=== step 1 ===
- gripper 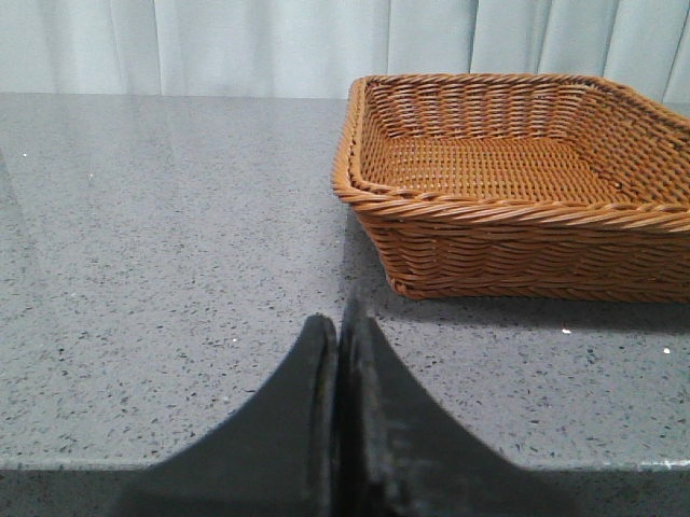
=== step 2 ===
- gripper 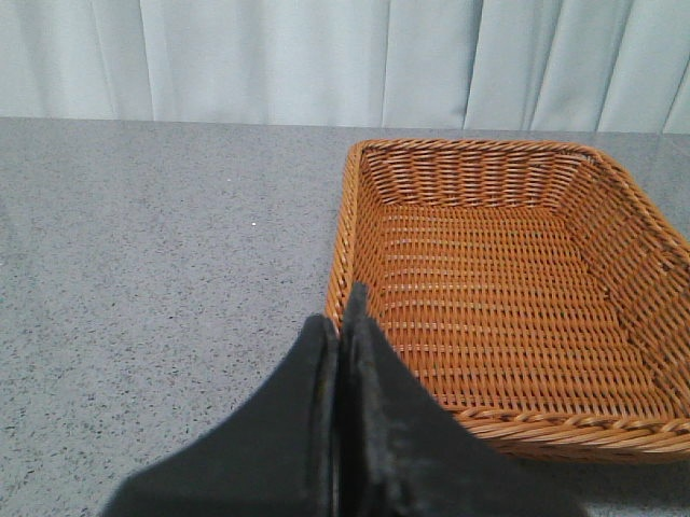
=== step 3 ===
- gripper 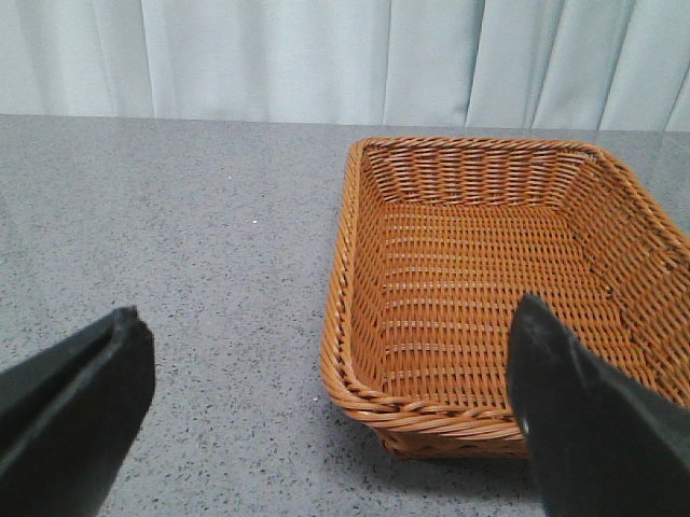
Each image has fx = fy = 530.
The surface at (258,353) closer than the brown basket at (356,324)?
no
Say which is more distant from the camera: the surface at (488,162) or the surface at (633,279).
the surface at (488,162)
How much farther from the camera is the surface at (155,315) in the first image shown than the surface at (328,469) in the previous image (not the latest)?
0.20 metres
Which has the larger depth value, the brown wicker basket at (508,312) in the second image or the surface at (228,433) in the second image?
the brown wicker basket at (508,312) in the second image
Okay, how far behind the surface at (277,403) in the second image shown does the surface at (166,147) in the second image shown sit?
0.58 metres
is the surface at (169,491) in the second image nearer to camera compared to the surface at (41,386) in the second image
yes
